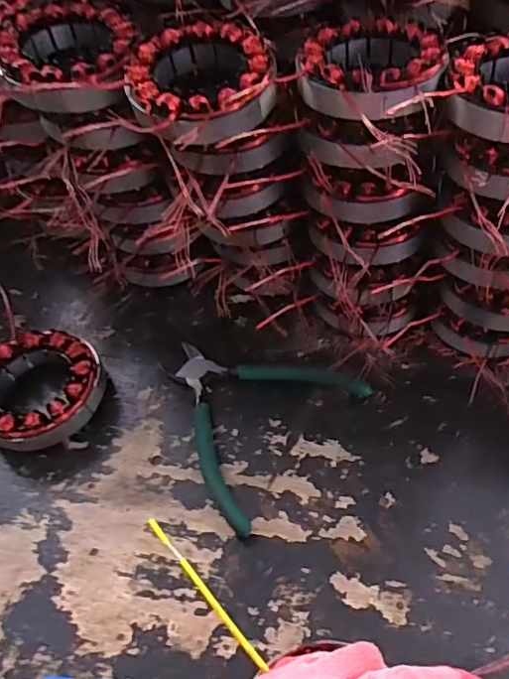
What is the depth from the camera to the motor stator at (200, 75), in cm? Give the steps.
Edges: (124, 86), (276, 86)
True span parallel to the image plane: about 9.1 cm
Span in the image = 276 - 124 = 152 px
Focal length: about 550 px
Depth = focal length * true span / span in the image = 550 * 9.1 / 152 = 32.9 cm
